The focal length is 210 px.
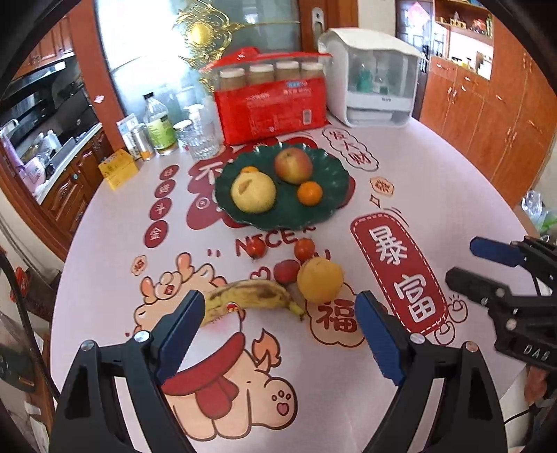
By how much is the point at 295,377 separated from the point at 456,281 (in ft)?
0.613

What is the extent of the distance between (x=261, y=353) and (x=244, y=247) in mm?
153

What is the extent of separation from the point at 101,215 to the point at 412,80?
92.0 cm

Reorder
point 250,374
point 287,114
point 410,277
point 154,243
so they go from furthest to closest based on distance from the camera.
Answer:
point 287,114 → point 154,243 → point 410,277 → point 250,374

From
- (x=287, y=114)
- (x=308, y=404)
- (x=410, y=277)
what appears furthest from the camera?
(x=287, y=114)

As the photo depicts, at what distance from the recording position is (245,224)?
1.110 ft

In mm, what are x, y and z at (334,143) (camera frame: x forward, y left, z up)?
(475, -140, 225)

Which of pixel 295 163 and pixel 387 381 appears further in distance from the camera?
pixel 295 163

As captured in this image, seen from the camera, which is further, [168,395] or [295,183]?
[295,183]

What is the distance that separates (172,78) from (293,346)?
2.364 feet

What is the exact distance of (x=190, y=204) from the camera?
381 millimetres

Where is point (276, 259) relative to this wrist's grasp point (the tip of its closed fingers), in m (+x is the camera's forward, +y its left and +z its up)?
(0.165, 0.001, 0.002)

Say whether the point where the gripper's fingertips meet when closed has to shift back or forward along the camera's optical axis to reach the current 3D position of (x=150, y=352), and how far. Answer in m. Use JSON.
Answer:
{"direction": "back", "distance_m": 0.067}

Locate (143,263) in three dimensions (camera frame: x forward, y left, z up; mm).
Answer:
(309, 225, -45)

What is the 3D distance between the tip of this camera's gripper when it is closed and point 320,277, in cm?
10.3

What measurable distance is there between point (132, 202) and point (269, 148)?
34.1 centimetres

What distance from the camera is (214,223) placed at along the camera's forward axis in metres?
0.346

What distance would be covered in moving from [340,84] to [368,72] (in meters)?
0.090

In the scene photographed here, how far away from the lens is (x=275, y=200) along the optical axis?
0.357m

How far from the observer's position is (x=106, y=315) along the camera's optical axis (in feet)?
0.822

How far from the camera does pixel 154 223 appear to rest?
0.362 meters

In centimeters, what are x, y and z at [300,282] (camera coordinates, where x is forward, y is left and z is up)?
(23.2, -2.6, -5.0)

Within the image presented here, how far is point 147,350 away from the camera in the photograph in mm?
63

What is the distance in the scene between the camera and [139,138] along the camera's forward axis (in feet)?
1.567

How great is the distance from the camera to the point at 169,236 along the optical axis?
338 mm

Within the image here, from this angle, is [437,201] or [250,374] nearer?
[250,374]

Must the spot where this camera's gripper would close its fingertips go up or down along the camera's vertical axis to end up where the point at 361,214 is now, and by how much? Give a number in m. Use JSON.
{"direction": "up", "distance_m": 0.071}
